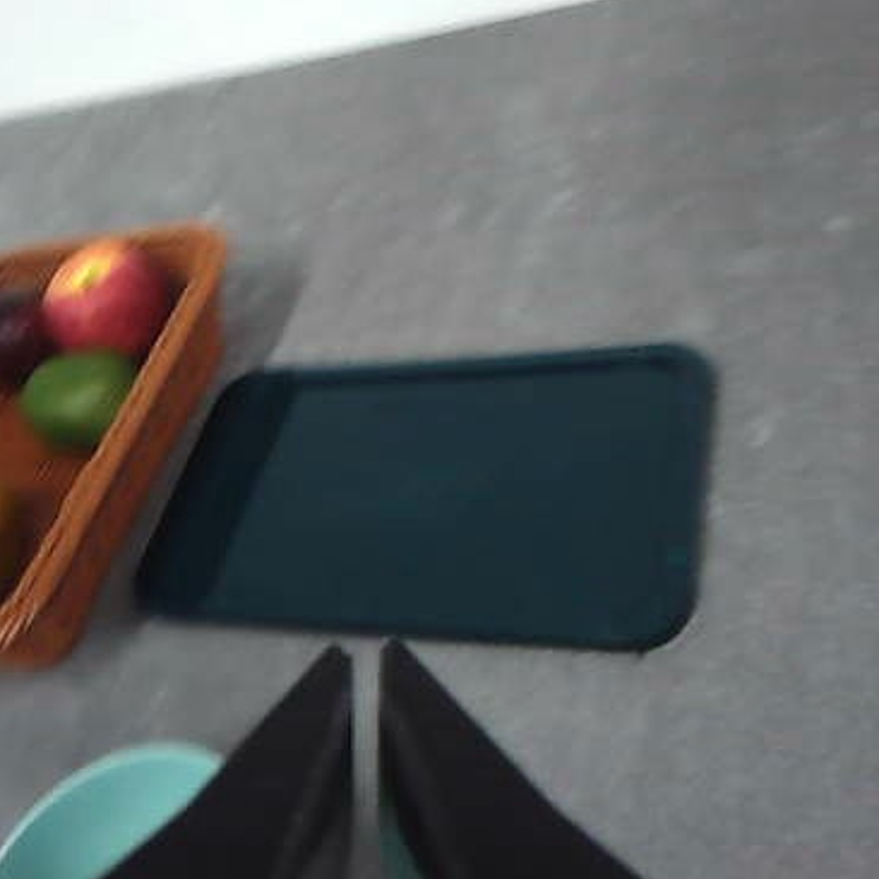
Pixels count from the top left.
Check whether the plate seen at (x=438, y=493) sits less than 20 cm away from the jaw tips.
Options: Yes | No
No
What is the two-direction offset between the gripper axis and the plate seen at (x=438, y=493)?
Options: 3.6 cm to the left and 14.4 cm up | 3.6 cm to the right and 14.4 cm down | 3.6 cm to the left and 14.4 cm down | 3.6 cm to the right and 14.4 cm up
3.6 cm to the right and 14.4 cm down
